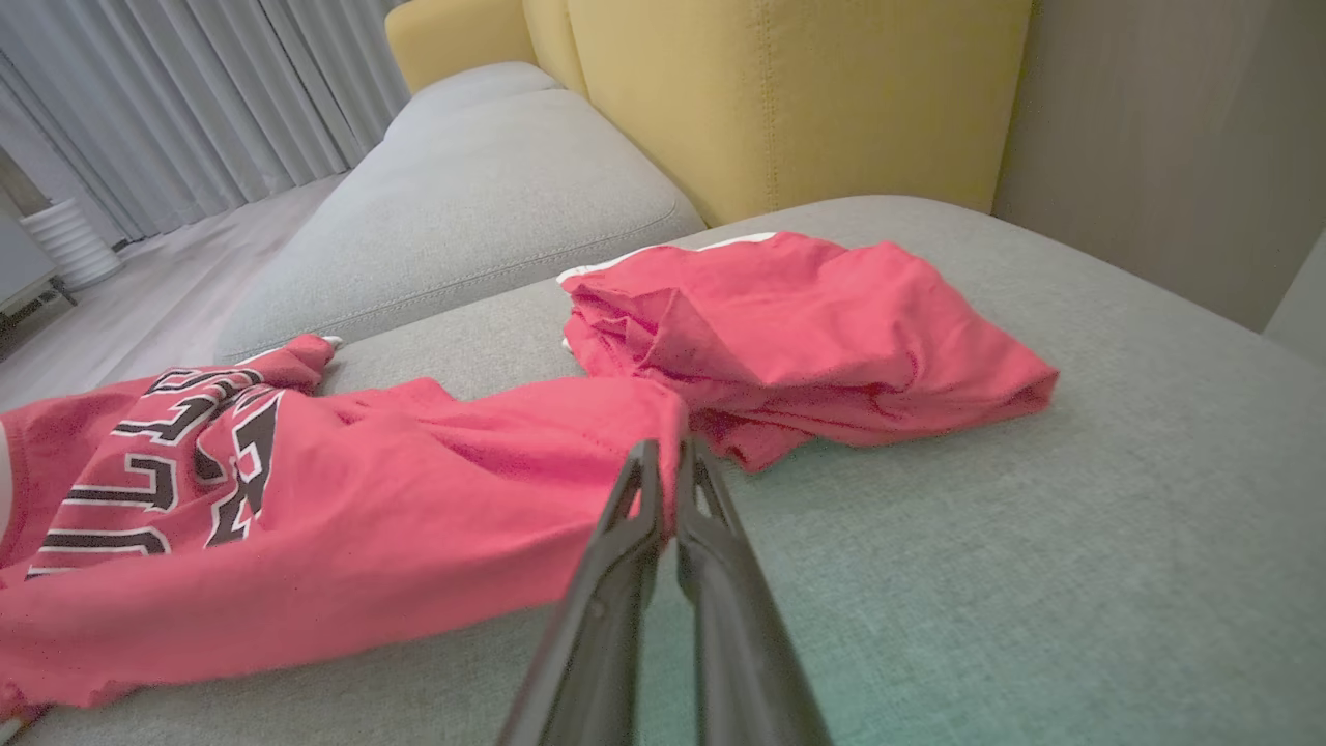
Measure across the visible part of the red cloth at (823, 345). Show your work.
Real size ≈ 15.6 cm
Edge pixels: (589, 372), (995, 326)
Apparent size = √((995 − 589)² + (372 − 326)²) = 409 px
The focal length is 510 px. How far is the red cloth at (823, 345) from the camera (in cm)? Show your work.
Distance from the camera = focal length × real size / apparent size = 510 × 15.6 / 409 = 19.5 cm
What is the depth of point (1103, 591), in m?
0.147
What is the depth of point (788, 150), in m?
0.497
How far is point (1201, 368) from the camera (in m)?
0.201
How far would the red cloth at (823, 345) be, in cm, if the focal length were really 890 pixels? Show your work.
Distance from the camera = focal length × real size / apparent size = 890 × 15.6 / 409 = 33.9 cm
